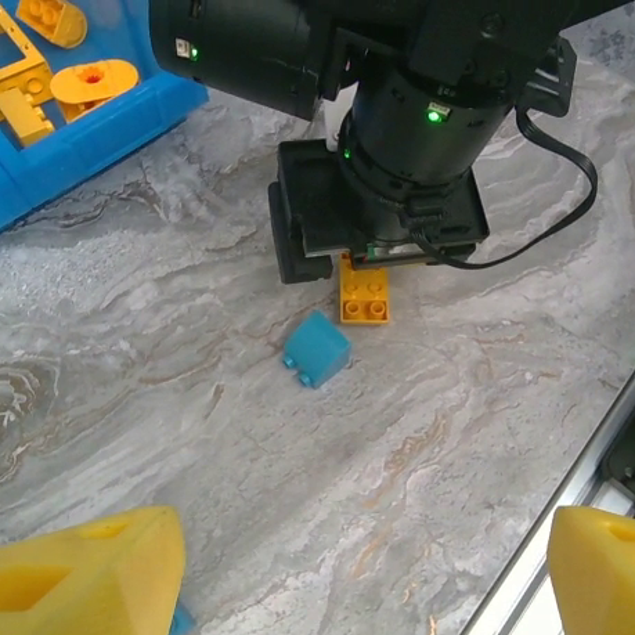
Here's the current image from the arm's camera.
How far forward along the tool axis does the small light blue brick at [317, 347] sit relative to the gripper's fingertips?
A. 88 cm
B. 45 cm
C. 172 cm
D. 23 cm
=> D
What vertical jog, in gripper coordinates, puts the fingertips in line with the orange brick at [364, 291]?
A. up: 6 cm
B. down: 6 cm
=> B
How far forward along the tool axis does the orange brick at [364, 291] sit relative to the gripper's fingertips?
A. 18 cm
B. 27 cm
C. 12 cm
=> B
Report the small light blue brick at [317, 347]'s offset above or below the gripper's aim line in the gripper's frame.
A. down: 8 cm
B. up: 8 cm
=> A
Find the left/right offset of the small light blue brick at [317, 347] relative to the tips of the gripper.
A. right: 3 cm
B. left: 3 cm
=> B
